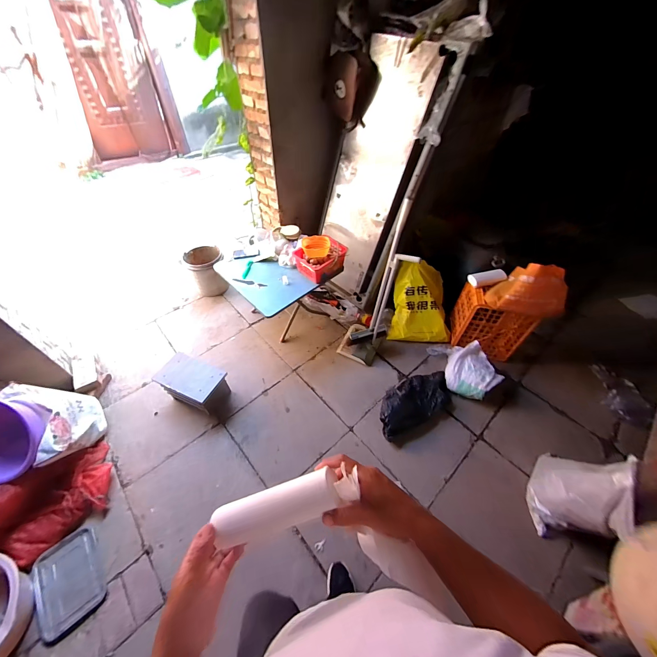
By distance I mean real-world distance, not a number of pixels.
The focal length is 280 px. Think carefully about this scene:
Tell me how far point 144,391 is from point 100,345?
65.0 centimetres

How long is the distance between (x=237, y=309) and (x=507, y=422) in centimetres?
202.0

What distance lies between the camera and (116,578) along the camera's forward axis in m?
1.153

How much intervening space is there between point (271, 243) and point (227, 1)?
115.2 cm

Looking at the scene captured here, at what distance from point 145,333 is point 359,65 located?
7.247 feet

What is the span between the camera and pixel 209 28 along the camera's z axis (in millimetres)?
1456

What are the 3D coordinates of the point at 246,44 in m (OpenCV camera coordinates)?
(-0.421, -1.461, 1.437)

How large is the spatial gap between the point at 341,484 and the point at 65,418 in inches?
62.09

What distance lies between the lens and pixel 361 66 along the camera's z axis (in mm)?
1471

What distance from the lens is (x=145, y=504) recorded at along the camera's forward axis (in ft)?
4.352

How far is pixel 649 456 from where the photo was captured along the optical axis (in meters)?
1.429

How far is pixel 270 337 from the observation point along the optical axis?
2.066 meters

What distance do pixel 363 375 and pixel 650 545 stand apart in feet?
4.994

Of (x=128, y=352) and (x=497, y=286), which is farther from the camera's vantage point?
(x=128, y=352)

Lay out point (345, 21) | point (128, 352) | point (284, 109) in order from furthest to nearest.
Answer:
point (128, 352) → point (284, 109) → point (345, 21)

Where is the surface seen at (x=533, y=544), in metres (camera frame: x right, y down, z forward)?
(0.950, 1.004, 1.296)

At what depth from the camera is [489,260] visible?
6.872 feet

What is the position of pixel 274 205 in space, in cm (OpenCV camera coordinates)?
(-39.9, -90.2, 205.2)

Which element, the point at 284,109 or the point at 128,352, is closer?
the point at 284,109

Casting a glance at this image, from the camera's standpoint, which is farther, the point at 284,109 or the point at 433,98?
the point at 284,109

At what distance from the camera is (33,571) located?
1.154 metres

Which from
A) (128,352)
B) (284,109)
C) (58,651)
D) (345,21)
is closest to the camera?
(58,651)

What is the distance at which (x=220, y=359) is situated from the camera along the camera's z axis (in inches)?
77.04
